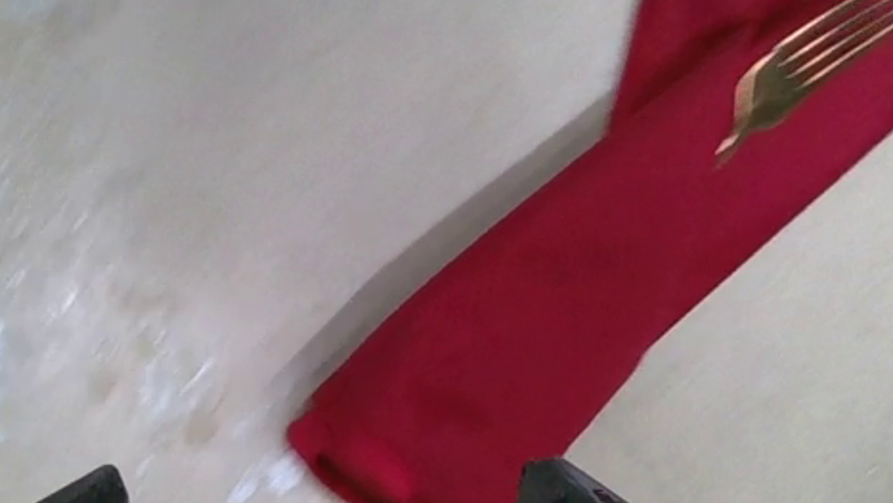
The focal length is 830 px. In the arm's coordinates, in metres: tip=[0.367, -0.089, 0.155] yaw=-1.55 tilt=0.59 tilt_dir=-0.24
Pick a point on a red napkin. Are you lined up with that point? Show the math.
Red napkin: pixel (475, 383)
Going straight down, the gripper lands at: (283, 307)
Error right in the image ≈ 0.062 m
Error up in the image ≈ -0.023 m
Image right, in the arm's axes = (cos(yaw), sin(yaw)) = (cos(-1.55), sin(-1.55)) = (0.021, -1.000)
Image up, in the arm's axes = (-sin(yaw), cos(yaw)) = (1.000, 0.021)
Move = error right × image right + error up × image up = 0.062 × (0.021, -1.000) + (-0.023) × (1.000, 0.021) = (-0.022, -0.062) m
Goal = tip + move = (0.367, -0.089) + (-0.022, -0.062) = (0.345, -0.151) m
Distance to move = √((-0.022)² + (-0.062)²) = 0.066 m
Lined up (within 0.02 m)? 0.066 ≥ 0.02, so no
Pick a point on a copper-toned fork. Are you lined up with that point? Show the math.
Copper-toned fork: pixel (828, 43)
Going straight down, the gripper lands at: (283, 307)
Error right in the image ≈ 0.181 m
Error up in the image ≈ 0.088 m
Image right, in the arm's axes = (cos(yaw), sin(yaw)) = (cos(-1.55), sin(-1.55)) = (0.021, -1.000)
Image up, in the arm's axes = (-sin(yaw), cos(yaw)) = (1.000, 0.021)
Move = error right × image right + error up × image up = 0.181 × (0.021, -1.000) + 0.088 × (1.000, 0.021) = (0.092, -0.179) m
Goal = tip + move = (0.367, -0.089) + (0.092, -0.179) = (0.459, -0.268) m
Distance to move = √(0.092² + (-0.179)²) = 0.201 m
Lined up (within 0.02 m)? 0.201 ≥ 0.02, so no
